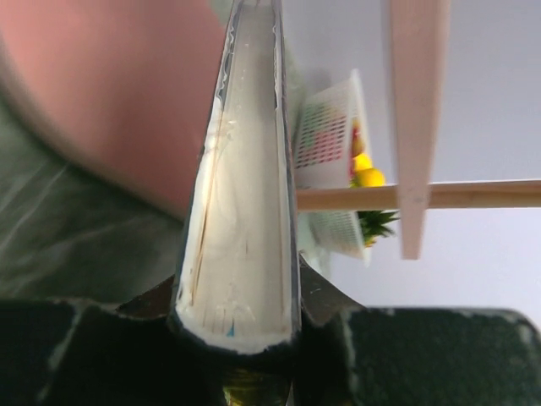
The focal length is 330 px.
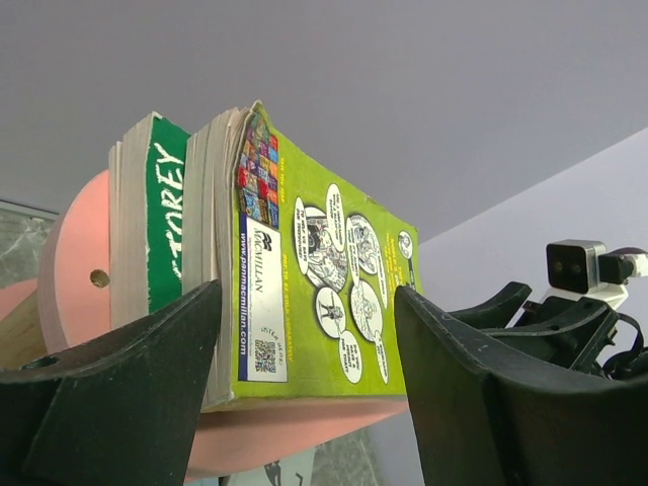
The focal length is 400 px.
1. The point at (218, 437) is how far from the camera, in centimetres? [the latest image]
18.0
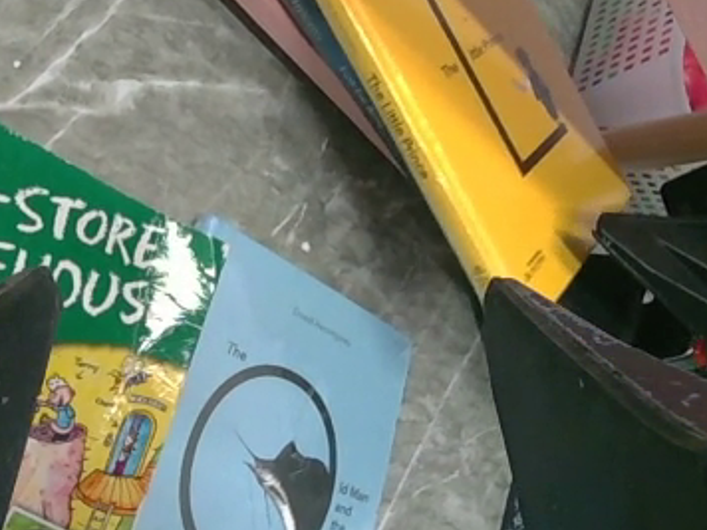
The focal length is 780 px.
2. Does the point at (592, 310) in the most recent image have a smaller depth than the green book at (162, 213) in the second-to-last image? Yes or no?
no
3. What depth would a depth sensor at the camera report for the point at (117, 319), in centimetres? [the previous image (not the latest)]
16.0
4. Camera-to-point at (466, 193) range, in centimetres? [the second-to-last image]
81.7
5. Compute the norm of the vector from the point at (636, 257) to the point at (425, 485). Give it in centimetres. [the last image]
18.0
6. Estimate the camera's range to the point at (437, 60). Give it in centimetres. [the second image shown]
50.4
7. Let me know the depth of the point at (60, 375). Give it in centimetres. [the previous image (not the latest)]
6.3
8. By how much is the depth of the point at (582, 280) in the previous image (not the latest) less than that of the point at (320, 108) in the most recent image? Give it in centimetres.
8.4
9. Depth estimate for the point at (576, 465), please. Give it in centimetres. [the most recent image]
10.6
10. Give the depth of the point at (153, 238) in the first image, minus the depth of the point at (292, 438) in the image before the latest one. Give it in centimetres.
4.2
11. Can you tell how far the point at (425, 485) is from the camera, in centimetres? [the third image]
45.1
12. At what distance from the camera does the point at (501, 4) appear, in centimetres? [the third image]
41.2
